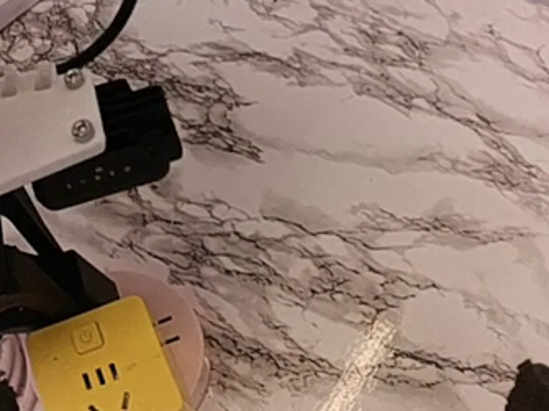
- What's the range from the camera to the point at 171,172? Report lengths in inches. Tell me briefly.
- From the viewpoint of this photo, the point at 171,172 is 15.6 inches away.
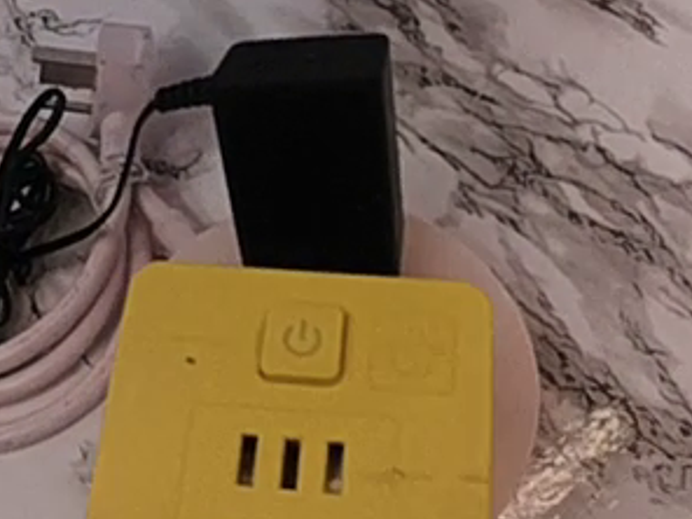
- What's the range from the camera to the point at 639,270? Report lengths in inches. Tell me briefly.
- From the viewpoint of this photo, the point at 639,270 is 9.1 inches away.
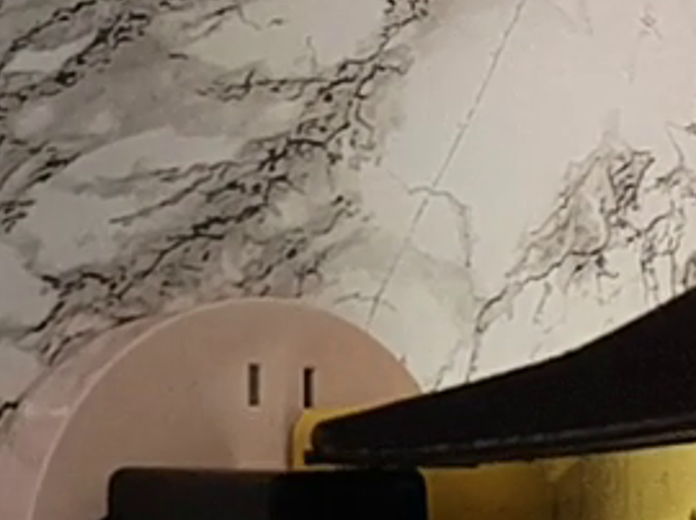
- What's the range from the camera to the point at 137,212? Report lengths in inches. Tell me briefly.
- From the viewpoint of this photo, the point at 137,212 is 7.1 inches away.
